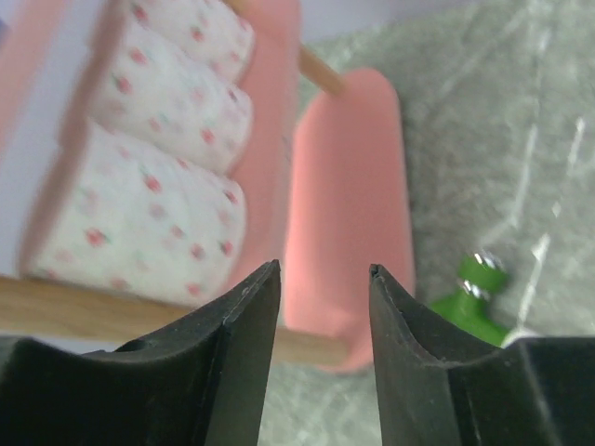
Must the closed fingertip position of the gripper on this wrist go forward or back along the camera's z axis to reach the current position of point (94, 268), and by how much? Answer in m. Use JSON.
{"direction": "forward", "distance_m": 0.105}

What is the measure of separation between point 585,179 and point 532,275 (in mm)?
93

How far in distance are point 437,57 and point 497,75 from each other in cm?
9.7

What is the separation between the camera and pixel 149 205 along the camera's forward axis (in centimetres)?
26.2

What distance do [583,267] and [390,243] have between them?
17.4cm

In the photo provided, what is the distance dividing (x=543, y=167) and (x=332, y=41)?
0.448 m

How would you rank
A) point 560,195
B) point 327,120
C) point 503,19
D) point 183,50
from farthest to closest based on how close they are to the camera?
point 327,120 → point 503,19 → point 183,50 → point 560,195

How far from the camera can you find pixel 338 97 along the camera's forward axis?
0.562 meters

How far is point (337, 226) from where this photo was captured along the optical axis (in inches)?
18.82

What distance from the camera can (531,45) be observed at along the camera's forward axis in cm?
39.5

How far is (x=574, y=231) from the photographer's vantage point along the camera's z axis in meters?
0.311

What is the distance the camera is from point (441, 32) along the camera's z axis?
49.6cm

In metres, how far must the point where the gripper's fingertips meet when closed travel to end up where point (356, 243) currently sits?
0.304

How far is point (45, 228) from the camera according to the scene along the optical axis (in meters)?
0.242

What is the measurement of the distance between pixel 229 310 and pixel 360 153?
41.9 centimetres

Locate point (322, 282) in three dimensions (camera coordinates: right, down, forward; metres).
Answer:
(0.030, 0.068, 0.467)

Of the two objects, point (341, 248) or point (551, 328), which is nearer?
point (551, 328)

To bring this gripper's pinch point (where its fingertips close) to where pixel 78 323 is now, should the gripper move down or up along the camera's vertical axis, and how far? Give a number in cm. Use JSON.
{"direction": "down", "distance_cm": 4.4}

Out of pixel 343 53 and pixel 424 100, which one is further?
pixel 343 53

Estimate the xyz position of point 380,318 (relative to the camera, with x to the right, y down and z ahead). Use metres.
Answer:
(0.023, 0.026, 0.107)

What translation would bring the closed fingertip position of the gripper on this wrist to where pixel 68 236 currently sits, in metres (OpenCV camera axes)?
(-0.138, -0.010, 0.092)

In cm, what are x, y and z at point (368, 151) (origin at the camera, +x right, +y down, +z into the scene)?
(8.7, -8.6, 48.2)

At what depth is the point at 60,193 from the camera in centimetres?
23.9

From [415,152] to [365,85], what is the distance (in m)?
0.129

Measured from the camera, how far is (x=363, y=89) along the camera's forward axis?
0.530 m

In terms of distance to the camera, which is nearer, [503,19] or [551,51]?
[551,51]

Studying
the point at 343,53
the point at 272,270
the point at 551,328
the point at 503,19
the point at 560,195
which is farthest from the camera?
the point at 343,53
